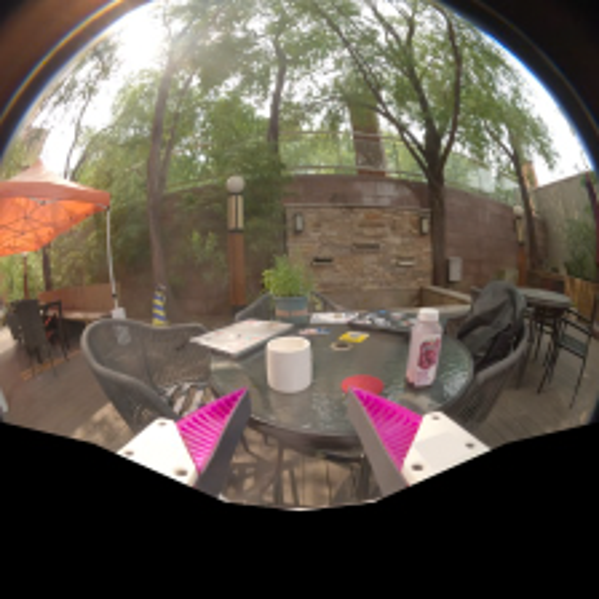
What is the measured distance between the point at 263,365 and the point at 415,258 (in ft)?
11.753

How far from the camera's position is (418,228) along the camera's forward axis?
3.368m

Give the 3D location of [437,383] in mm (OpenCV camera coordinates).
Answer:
(285, 179, 405)

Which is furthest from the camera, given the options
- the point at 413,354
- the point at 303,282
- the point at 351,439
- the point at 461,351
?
the point at 303,282

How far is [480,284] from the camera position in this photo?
3479 mm

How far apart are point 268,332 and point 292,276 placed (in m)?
0.248

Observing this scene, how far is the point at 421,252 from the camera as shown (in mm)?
3430

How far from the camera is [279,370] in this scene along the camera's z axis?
0.435 meters

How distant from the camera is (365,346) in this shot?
0.663m

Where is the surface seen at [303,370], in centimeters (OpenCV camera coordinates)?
(0.5, 14.1, 44.4)

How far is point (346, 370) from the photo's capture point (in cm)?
52.6

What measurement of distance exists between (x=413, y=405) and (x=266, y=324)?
61.3 cm

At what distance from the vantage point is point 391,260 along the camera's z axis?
3.463m

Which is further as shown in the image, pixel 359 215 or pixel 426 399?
pixel 359 215

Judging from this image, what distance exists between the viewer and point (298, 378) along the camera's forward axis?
440mm

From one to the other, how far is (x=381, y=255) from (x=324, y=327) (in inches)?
115.61

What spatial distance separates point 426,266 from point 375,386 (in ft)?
12.027

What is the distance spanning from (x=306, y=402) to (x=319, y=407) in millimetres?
31

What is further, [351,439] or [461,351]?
[461,351]

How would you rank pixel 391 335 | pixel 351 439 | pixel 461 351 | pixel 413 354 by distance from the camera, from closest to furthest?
pixel 351 439 < pixel 413 354 < pixel 461 351 < pixel 391 335

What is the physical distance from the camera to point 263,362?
1.912 ft

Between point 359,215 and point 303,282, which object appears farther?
point 359,215

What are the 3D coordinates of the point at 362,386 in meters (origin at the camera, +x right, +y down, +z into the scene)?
(0.123, 0.178, 0.437)
